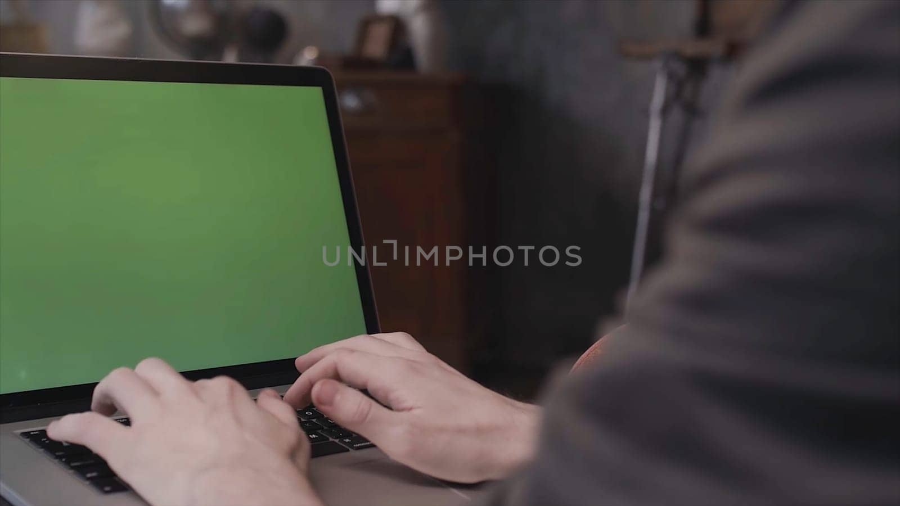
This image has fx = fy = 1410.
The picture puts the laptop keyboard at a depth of 1.051 m.
